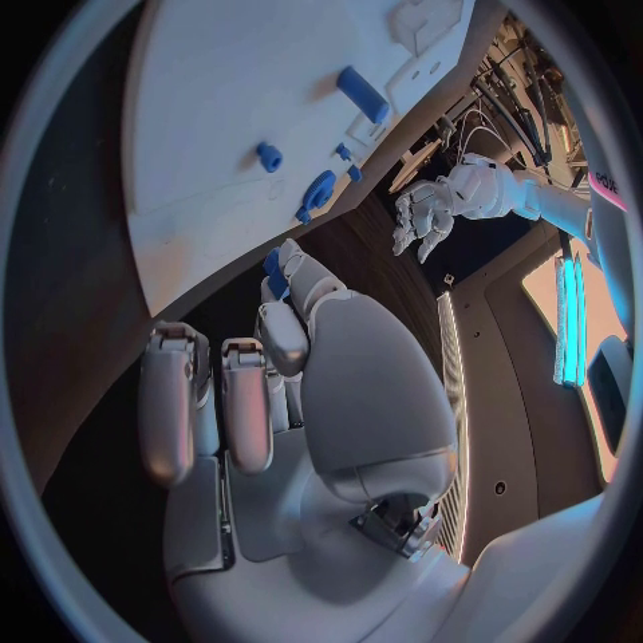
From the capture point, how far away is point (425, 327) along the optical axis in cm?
180.0

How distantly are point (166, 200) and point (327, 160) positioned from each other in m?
0.199

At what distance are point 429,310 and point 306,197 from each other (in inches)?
94.91

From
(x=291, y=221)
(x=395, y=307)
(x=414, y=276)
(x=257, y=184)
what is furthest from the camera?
(x=414, y=276)

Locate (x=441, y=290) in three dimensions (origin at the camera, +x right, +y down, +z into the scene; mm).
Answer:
(2125, -433, 2632)

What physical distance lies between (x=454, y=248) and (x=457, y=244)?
0.069m

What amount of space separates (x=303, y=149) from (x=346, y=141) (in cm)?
9.0

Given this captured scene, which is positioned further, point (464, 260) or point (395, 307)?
point (464, 260)

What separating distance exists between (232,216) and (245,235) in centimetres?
5.4

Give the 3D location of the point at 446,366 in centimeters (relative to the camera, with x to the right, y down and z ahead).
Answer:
(152.8, 42.0, 177.6)

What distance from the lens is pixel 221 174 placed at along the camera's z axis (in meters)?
0.097

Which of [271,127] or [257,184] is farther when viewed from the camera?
[257,184]

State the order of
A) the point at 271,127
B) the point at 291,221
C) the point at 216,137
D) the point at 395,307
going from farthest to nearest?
the point at 395,307 → the point at 291,221 → the point at 271,127 → the point at 216,137

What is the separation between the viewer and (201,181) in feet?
0.286

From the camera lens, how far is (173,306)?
0.559 feet

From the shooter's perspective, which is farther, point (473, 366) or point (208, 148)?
point (473, 366)

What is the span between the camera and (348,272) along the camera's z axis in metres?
1.168

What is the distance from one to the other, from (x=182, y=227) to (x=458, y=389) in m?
2.171

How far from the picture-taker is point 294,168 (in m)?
0.161

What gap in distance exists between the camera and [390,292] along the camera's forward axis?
1497 mm

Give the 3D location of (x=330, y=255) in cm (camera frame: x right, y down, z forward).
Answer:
(8.3, -32.7, 107.8)

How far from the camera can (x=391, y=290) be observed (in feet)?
5.059

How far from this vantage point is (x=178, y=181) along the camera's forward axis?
0.071m
